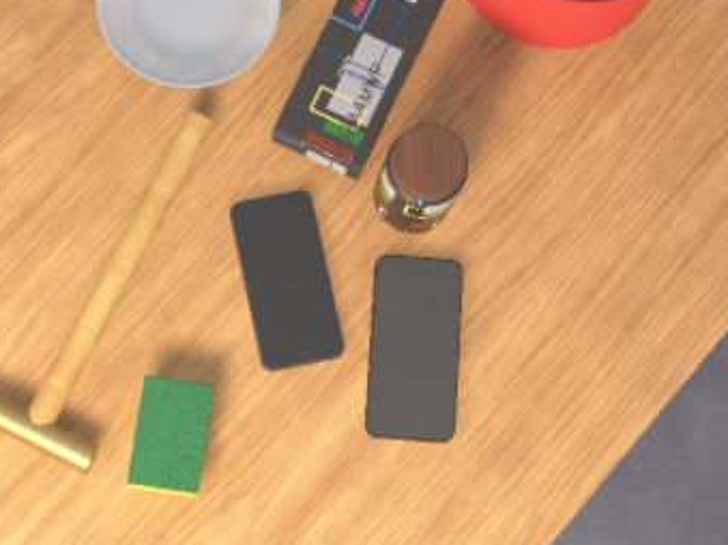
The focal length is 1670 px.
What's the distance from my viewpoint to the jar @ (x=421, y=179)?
4.4 feet

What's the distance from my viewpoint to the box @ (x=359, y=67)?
4.8 feet

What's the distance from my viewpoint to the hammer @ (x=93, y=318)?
4.6 feet

